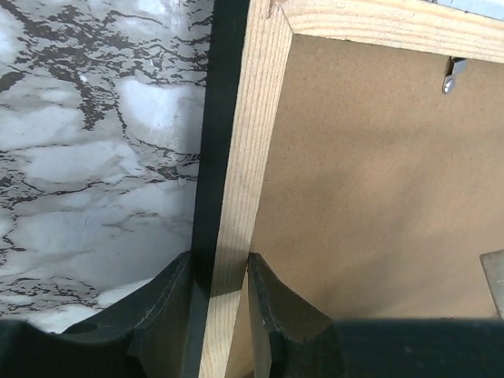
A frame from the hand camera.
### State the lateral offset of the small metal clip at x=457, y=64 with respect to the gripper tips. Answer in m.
0.107 m to the right

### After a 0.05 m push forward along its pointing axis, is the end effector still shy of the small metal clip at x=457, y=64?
yes

